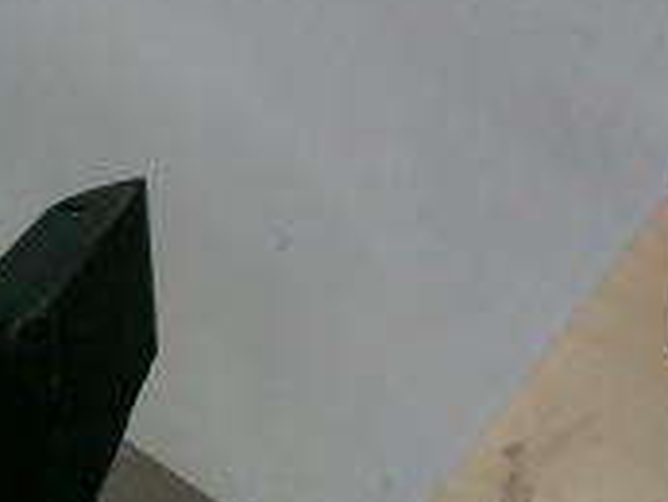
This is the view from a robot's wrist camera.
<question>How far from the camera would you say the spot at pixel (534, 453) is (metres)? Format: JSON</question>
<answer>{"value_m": 0.336}</answer>
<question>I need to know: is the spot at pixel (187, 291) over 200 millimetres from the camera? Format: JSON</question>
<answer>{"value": true}</answer>
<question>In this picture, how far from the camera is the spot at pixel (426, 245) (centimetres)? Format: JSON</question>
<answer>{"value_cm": 30.8}</answer>
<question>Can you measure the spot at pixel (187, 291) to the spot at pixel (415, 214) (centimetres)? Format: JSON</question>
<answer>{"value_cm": 9.0}</answer>
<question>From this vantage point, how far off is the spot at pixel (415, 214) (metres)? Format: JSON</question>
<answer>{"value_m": 0.306}</answer>
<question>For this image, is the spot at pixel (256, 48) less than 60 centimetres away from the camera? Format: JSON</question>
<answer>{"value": true}</answer>
